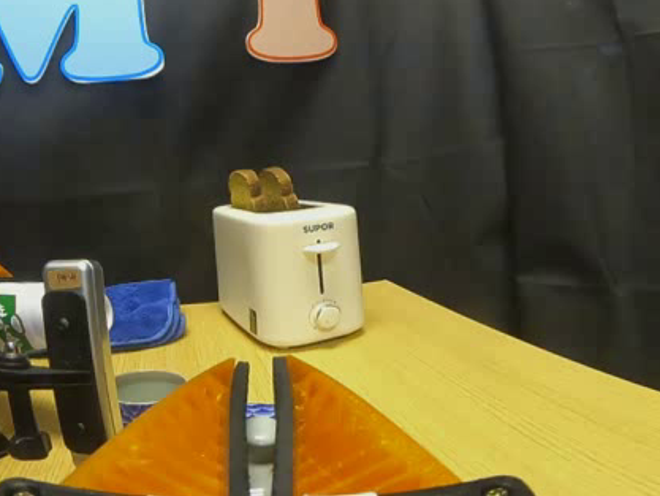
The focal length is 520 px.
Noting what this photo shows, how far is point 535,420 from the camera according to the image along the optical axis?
331 mm

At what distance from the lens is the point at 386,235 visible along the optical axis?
2.687 ft

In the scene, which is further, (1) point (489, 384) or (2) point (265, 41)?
(2) point (265, 41)

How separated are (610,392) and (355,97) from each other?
627 mm

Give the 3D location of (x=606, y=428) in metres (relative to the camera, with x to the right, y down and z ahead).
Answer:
(0.193, 0.151, 0.292)

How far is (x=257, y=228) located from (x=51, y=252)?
362 mm

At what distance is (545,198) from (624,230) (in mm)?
133

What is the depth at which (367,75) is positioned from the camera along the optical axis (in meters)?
0.784

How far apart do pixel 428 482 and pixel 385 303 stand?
1.897 feet

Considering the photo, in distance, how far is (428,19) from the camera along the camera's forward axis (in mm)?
748

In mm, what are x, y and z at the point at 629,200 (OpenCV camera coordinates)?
(377, -44, 554)

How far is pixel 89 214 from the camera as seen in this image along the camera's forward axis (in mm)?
664

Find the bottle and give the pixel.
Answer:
[7,306]

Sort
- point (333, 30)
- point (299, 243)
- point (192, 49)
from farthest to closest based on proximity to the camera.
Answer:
point (333, 30), point (192, 49), point (299, 243)

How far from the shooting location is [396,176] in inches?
31.58

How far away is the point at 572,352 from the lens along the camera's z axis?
24.88 inches

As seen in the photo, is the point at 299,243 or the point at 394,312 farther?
the point at 394,312

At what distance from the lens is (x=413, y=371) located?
453 mm
